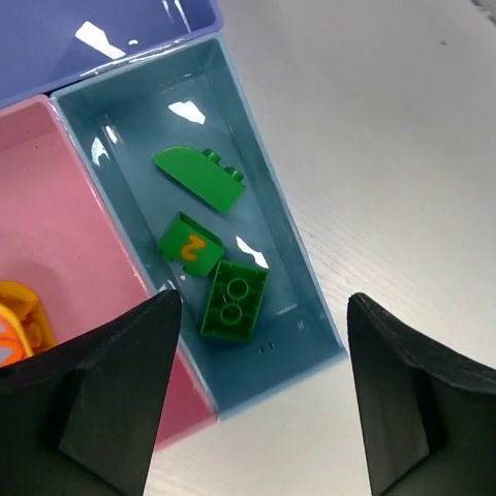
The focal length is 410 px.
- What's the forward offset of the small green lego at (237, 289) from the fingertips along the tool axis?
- around 5.5 centimeters
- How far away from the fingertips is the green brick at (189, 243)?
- around 8.5 centimeters
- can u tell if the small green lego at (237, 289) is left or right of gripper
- left
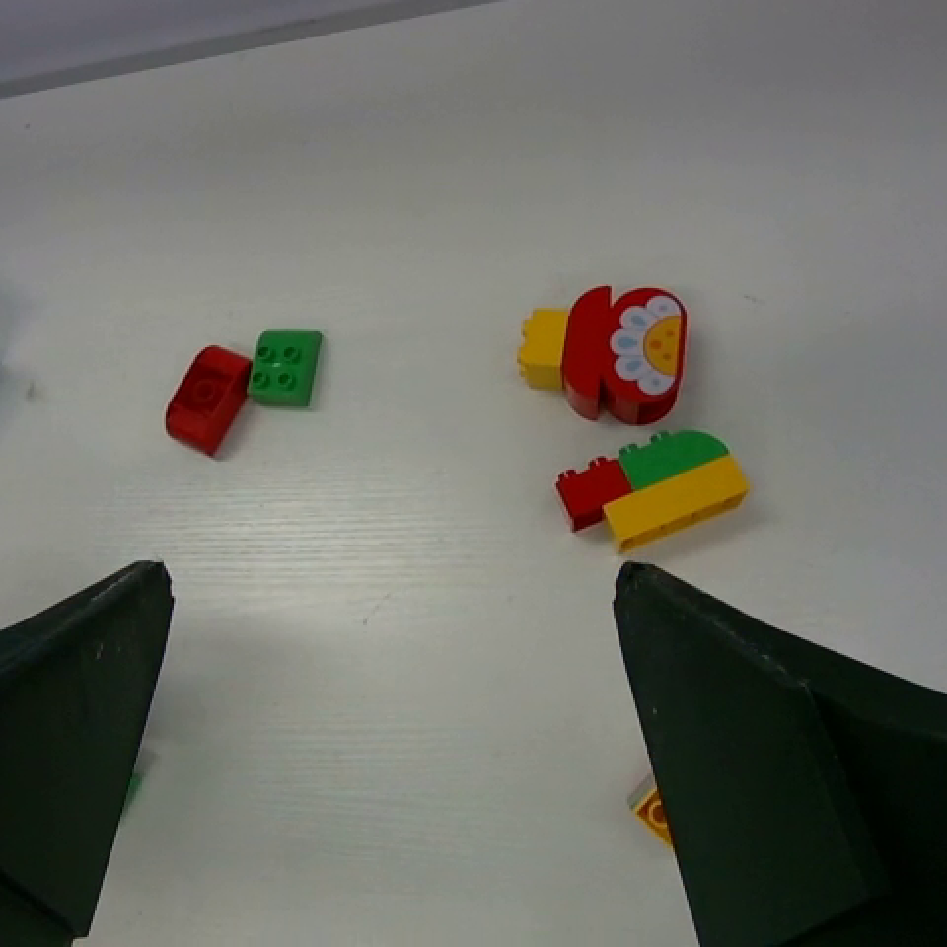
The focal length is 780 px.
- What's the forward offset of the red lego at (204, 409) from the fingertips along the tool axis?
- around 23.9 centimeters
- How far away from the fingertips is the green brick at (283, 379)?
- around 30.8 centimeters
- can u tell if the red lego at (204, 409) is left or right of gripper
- left
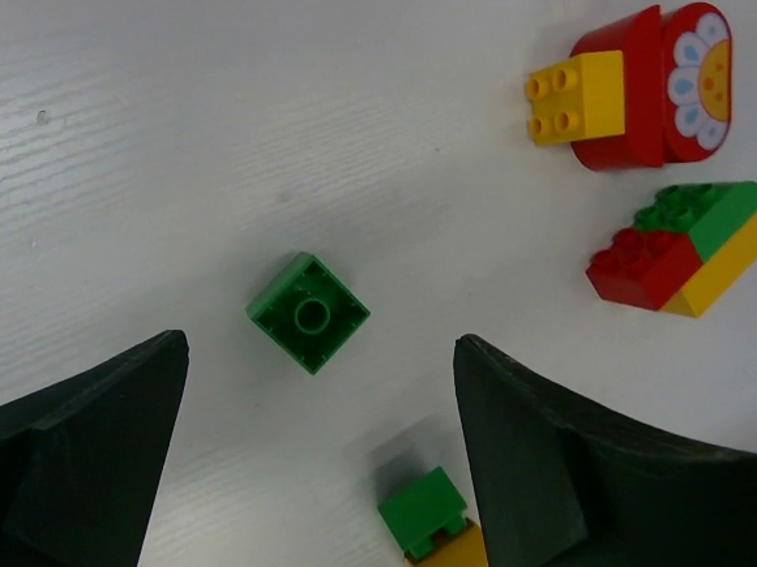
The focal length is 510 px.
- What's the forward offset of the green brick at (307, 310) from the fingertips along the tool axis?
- around 3.0 centimeters
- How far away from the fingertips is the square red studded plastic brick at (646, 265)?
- around 15.7 centimeters
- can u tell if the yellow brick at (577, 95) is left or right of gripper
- right
